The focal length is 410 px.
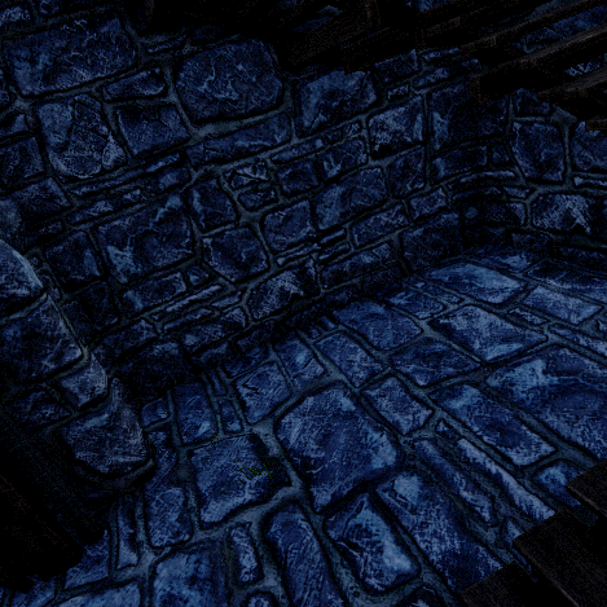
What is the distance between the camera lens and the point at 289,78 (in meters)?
5.04

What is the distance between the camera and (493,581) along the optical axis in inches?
83.3

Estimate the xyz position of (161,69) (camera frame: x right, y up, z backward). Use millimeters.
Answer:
(-1559, 2539, -4504)

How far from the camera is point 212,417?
4966 mm

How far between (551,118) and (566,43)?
251 cm

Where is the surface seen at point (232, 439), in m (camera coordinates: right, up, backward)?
(-0.80, -1.52, -4.53)

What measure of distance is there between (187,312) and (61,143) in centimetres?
241

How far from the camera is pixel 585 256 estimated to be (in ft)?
17.9

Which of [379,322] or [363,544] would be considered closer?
[363,544]

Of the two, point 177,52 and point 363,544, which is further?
point 177,52

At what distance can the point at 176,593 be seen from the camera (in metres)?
3.16

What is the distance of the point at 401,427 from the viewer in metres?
4.03

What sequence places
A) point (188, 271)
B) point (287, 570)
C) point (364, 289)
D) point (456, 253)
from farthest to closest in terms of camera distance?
point (456, 253)
point (364, 289)
point (188, 271)
point (287, 570)

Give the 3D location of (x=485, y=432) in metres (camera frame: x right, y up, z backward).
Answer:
(1.60, -1.15, -3.73)

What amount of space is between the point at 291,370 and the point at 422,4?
15.9 feet

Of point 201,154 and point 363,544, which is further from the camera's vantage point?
point 201,154

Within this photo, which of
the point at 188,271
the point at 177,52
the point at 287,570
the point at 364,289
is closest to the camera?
the point at 287,570

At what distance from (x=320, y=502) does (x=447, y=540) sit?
1042mm

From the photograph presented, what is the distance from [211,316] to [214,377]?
0.86m

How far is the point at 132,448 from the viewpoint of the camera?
412 cm

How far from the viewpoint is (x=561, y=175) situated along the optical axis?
5.32 metres

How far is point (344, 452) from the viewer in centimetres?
396

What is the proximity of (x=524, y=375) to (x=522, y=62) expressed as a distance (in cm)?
274
